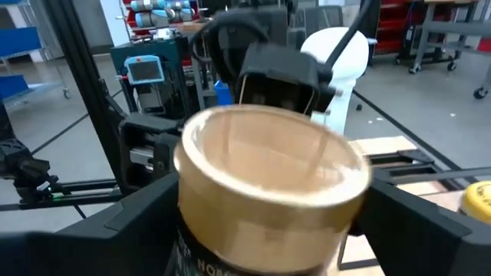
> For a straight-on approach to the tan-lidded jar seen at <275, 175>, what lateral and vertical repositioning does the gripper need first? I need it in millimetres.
Getting the TCP in line with the tan-lidded jar seen at <275, 175> takes 1 millimeter to the right and 8 millimeters up.
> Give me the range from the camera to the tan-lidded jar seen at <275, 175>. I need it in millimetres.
As far as I can tell, the tan-lidded jar seen at <275, 175> is 98 millimeters from the camera.
